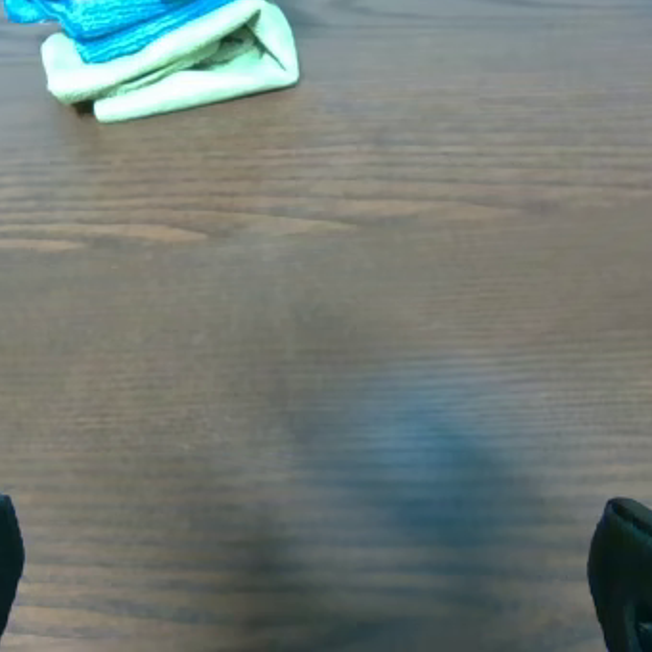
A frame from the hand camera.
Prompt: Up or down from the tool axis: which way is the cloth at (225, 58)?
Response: up

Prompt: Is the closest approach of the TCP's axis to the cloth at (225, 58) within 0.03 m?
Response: nope

